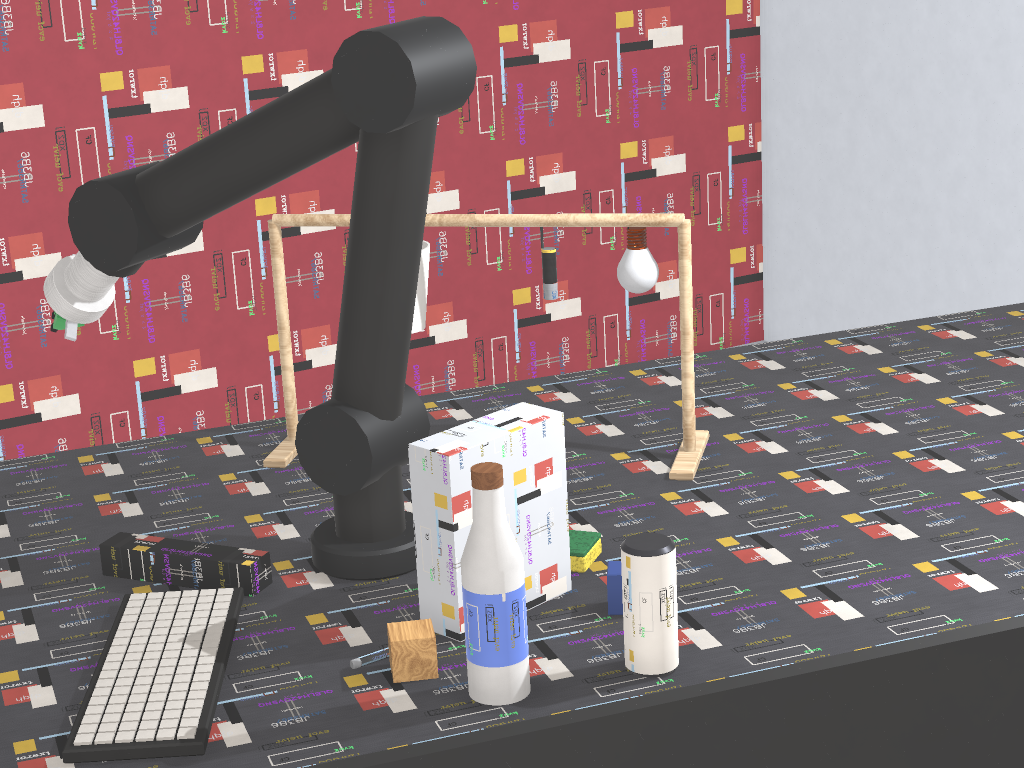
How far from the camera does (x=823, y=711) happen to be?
1608 millimetres

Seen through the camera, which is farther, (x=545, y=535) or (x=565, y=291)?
(x=565, y=291)

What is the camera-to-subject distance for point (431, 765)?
1.496 metres

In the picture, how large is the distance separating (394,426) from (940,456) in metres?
0.736

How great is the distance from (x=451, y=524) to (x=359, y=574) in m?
0.236

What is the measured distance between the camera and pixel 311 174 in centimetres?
527.4

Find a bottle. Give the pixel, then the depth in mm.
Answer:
(494, 597), 1802 mm

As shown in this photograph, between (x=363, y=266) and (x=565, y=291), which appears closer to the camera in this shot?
(x=363, y=266)

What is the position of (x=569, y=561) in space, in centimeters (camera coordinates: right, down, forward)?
(6.2, 19.2, 207.4)

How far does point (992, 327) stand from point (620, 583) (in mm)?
1171

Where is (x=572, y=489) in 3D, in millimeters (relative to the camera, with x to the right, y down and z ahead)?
(75, 131, 2378)

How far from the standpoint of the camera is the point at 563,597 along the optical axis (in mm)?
2068

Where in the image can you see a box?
(527, 506)

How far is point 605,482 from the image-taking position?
94.29 inches

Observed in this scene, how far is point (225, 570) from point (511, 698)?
0.432 m

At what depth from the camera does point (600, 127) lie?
5.673 m

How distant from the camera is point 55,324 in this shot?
2.325 m

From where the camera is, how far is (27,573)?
220.9 cm

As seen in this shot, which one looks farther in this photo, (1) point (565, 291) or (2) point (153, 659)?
(1) point (565, 291)
